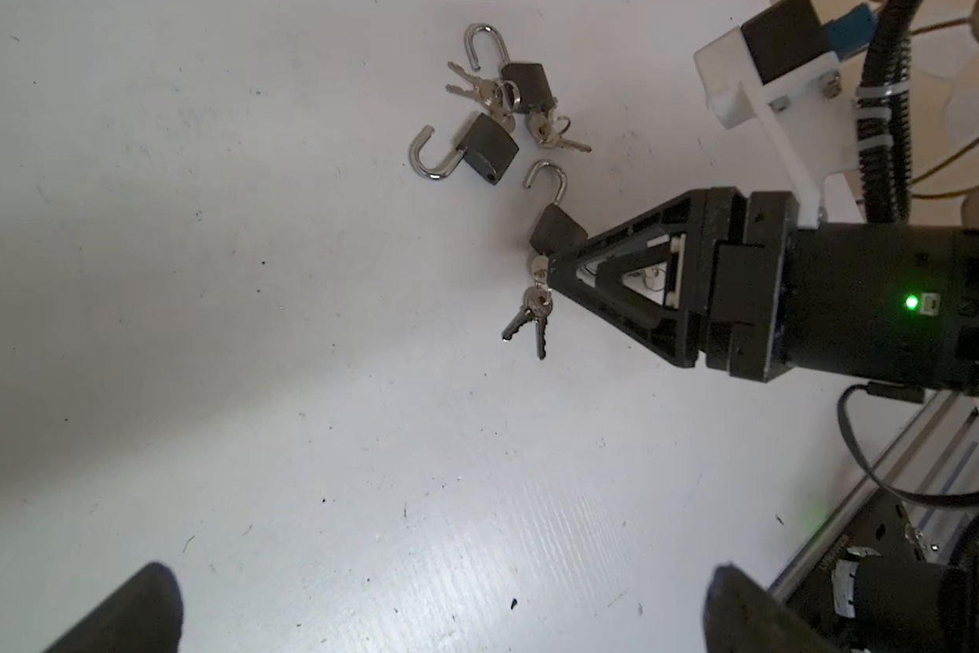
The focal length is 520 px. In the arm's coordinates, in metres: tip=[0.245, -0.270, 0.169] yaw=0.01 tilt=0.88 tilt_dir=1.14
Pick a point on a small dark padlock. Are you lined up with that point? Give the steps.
Small dark padlock: at (558, 232)
Where the gripper would land if lowered straight down: (272, 531)
Offset right in the picture ≈ 0.153 m
Offset up in the picture ≈ 0.153 m
Picture right, in the arm's axes = (cos(yaw), sin(yaw)) = (cos(0.01), sin(0.01)) = (1.000, 0.010)
Picture up, in the arm's axes = (-sin(yaw), cos(yaw)) = (-0.010, 1.000)
Move = offset right * picture right + offset up * picture up = 0.153 * (1.000, 0.010) + 0.153 * (-0.010, 1.000) = (0.151, 0.155) m
Target = tip + move = (0.245, -0.270) + (0.151, 0.155) = (0.396, -0.115) m
Distance to move = sqrt(0.151^2 + 0.155^2) = 0.216 m
Lined up (within 0.02 m)? 0.216 >= 0.02, so no
